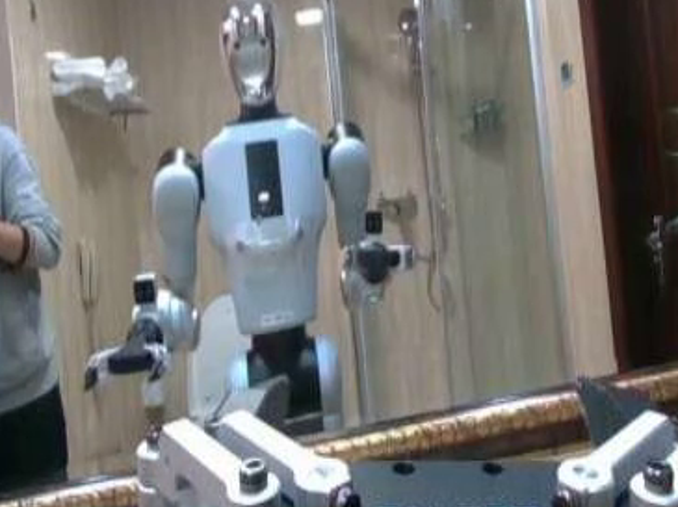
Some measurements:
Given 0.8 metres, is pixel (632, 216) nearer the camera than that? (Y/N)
N
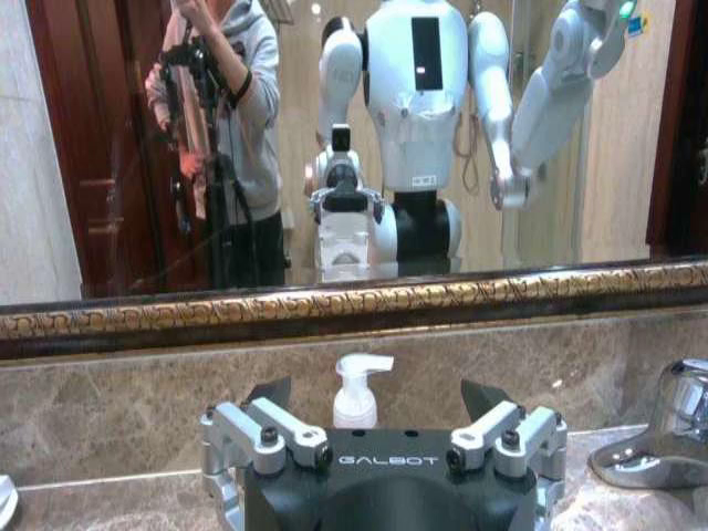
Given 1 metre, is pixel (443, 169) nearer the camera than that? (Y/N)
Y
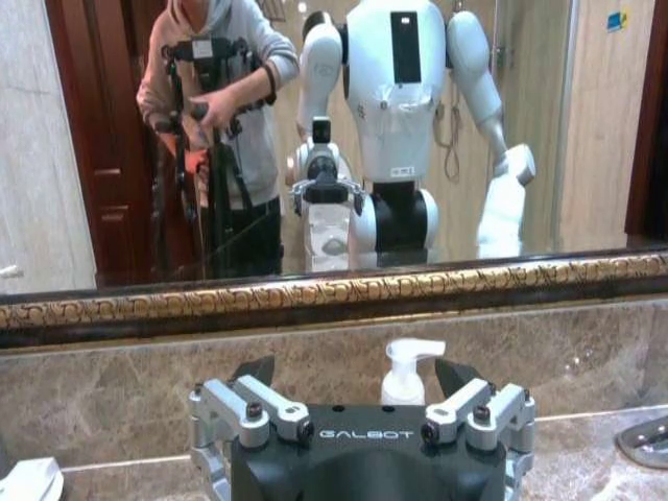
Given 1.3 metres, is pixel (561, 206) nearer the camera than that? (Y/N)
N
